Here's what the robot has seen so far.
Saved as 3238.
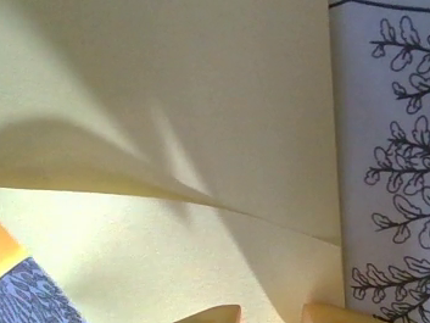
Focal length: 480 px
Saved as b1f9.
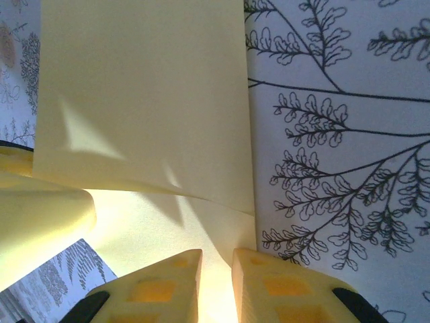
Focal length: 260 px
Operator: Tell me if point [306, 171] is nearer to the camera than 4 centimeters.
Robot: nope
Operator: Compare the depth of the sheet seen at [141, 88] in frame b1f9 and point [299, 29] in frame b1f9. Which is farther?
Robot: the sheet seen at [141, 88] in frame b1f9
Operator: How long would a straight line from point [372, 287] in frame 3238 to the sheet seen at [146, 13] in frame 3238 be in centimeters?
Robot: 6.9 centimeters
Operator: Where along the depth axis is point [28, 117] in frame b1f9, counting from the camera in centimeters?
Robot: 18.7 centimeters
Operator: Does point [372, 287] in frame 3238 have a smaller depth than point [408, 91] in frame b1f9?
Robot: nope
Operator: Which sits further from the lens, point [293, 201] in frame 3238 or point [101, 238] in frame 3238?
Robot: point [101, 238] in frame 3238
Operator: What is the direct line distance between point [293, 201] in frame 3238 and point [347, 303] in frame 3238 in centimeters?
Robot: 2.1 centimeters
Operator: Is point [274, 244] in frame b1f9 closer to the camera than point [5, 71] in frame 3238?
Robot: yep
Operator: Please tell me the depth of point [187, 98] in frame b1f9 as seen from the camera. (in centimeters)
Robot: 8.8 centimeters
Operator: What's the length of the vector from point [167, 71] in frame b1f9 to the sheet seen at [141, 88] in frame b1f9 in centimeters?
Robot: 1.5 centimeters
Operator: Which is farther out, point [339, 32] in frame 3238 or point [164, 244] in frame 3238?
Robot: point [164, 244] in frame 3238
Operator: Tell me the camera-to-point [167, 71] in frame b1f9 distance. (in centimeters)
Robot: 9.0 centimeters
